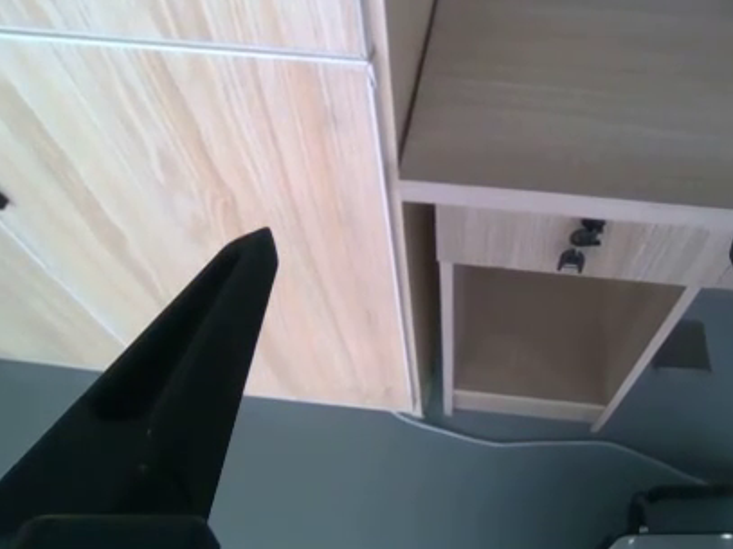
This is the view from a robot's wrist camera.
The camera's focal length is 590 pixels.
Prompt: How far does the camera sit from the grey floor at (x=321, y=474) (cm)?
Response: around 108.0 cm

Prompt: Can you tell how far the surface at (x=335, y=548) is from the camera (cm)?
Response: around 101.3 cm

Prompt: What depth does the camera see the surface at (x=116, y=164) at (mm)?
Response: around 565 mm

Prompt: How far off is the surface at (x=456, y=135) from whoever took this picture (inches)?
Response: around 20.4 in

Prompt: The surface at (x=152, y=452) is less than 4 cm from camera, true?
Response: no

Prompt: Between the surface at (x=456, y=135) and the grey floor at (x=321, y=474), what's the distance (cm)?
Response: around 74.9 cm

